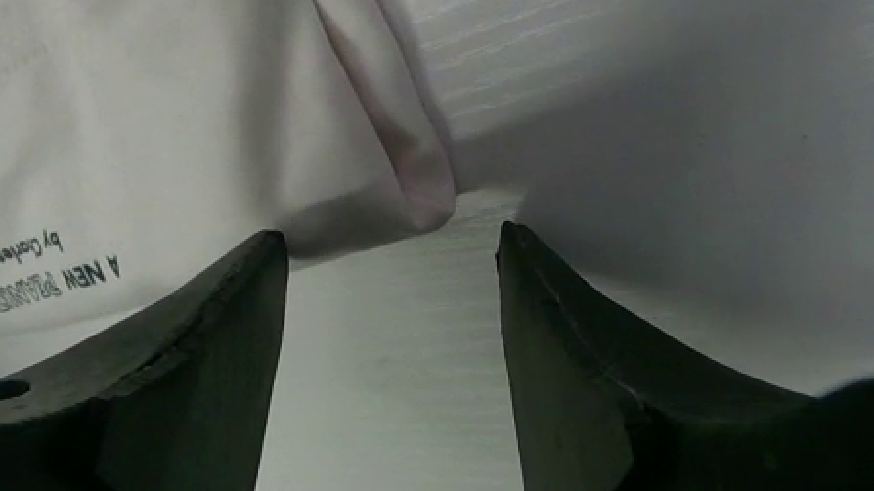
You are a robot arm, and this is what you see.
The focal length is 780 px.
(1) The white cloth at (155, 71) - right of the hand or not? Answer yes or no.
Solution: no
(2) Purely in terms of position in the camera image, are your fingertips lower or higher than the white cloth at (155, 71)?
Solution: lower
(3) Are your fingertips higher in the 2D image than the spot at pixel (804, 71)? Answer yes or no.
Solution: no
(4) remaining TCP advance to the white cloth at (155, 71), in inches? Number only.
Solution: 1.3
